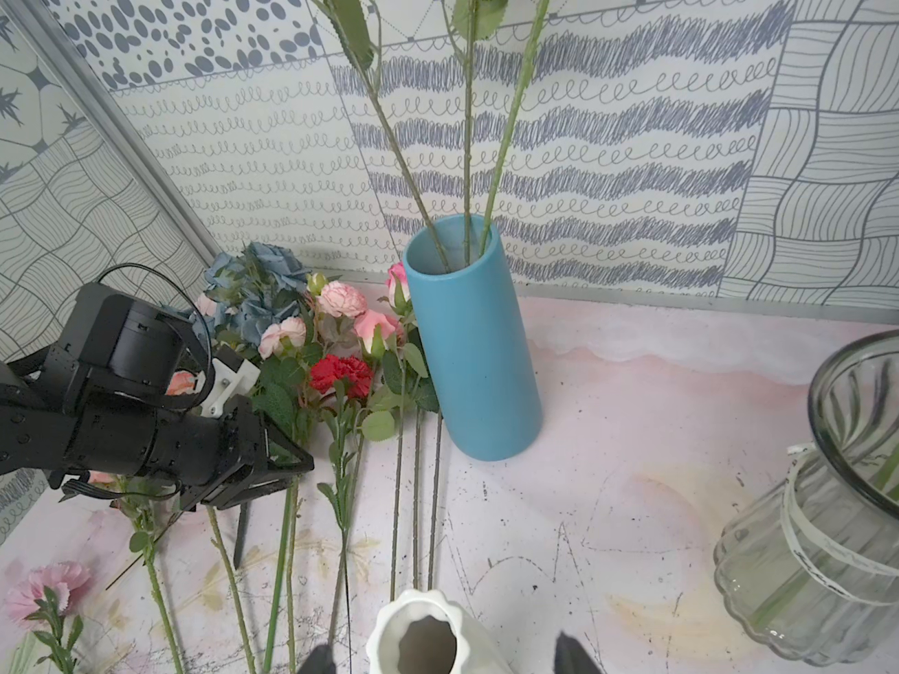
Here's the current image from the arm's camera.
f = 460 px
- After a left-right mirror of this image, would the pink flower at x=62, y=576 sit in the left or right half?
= right
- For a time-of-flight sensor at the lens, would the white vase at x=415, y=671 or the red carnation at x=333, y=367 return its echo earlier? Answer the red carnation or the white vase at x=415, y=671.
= the white vase
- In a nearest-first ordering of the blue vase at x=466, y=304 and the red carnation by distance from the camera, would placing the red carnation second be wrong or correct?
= correct
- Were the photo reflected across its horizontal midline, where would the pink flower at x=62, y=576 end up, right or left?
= left
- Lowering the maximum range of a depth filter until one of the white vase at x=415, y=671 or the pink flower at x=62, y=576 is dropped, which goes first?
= the pink flower
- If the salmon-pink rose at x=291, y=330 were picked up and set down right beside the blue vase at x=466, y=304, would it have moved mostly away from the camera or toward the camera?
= toward the camera
